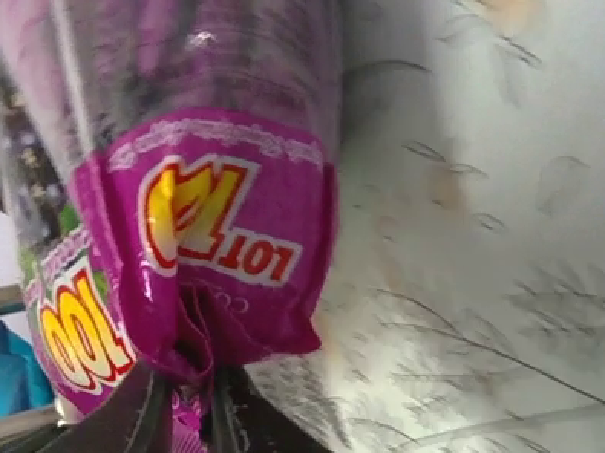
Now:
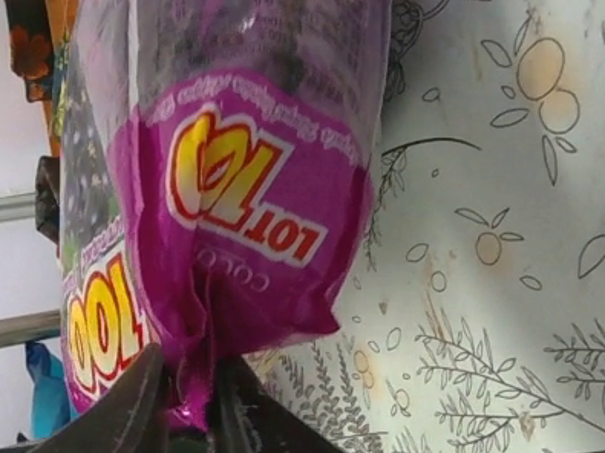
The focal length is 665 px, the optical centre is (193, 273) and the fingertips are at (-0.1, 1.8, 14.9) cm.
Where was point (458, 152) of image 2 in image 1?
[404, 77]
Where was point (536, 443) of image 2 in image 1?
[498, 403]
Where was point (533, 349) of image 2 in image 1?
[493, 298]
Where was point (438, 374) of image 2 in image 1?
[392, 331]
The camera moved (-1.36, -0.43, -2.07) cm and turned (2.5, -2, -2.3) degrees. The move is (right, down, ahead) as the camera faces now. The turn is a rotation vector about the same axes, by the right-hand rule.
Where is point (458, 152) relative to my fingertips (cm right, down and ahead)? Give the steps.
Match in image 1: (404, 77)
Lens distortion: small
With the camera's turn undone = (404, 77) rotated by (-2.5, 2, 2.3) degrees = (434, 115)
Shift in y = 115 − 152 = -37 px
Pixels from centre = 115 − 273 = -158 px
Depth = (focal length × move down − pixels from centre × move ahead) / shift = (665 × (-0.43) − (-158) × (-2.07)) / (-37) = (-285.95 − 327.06) / (-37) = -613.01 / (-37) = 16.6 cm
Right of the camera = (x − centre x) × depth / focal length = (458 − 193) × 16.6 / 665 = 6.6 cm
Down from the camera = (y − centre y) × depth / focal length = (152 − 273) × 16.6 / 665 = -3.0 cm
From the fingertips = (right, down, depth) − fingertips = (6.6, -3.0, 16.6) − (-0.1, 1.8, 14.9) = (6.7, -4.8, 1.7) cm
Would the fingertips close on that exact spot? no
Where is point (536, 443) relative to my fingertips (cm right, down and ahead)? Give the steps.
Match in image 1: (498, 403)
Lens distortion: small, but the parallax is too slight for a reliable depth
Estimated depth ≈ 15.1 cm
Right of the camera = (x − centre x) × depth / focal length = (536 − 193) × 15.1 / 665 = 7.8 cm
Down from the camera = (y − centre y) × depth / focal length = (443 − 273) × 15.1 / 665 = 3.9 cm
From the fingertips = (right, down, depth) − fingertips = (7.8, 3.9, 15.1) − (-0.1, 1.8, 14.9) = (7.9, 2.1, 0.2) cm
Would the fingertips close on that exact spot? no
